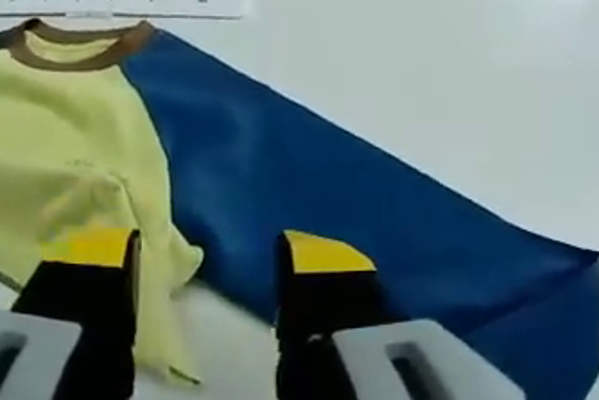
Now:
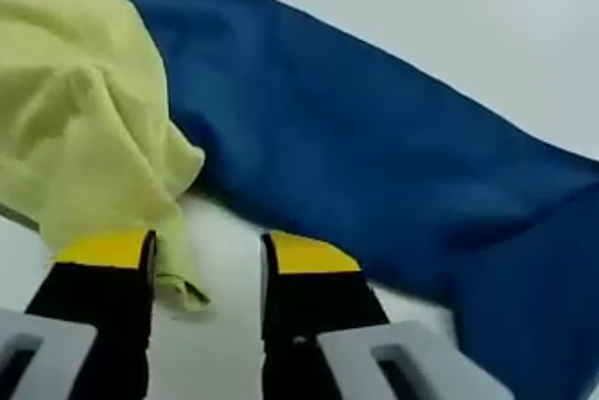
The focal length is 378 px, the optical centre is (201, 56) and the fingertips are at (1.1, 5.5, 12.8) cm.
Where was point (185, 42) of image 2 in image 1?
[188, 136]
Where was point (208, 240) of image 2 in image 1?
[206, 327]
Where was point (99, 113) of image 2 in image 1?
[105, 207]
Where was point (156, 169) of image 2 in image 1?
[158, 268]
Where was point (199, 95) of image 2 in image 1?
[200, 193]
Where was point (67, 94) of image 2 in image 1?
[75, 184]
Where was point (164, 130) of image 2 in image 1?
[168, 231]
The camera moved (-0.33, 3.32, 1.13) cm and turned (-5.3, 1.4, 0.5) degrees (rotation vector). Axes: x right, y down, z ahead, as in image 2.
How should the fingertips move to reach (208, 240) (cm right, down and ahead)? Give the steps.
Same point in image 1: (206, 327)
Lens distortion: too large to triangulate
Depth by eye ≈ 12.9 cm
Right of the camera ≈ 0.3 cm
Down from the camera ≈ 6.9 cm
Offset = (right, down, depth) - fingertips = (0.3, 6.9, 12.9) - (1.1, 5.5, 12.8) = (-0.8, 1.4, 0.1) cm
If I closed now, would that point be between the fingertips? maybe
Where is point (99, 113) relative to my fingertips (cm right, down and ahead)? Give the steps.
Same point in image 1: (105, 207)
Lens distortion: too large to triangulate
Depth by eye ≈ 13.9 cm
Right of the camera ≈ -3.9 cm
Down from the camera ≈ 2.2 cm
Offset = (right, down, depth) - fingertips = (-3.9, 2.2, 13.9) - (1.1, 5.5, 12.8) = (-5.0, -3.3, 1.1) cm
If I closed now, would that point be between the fingertips? no
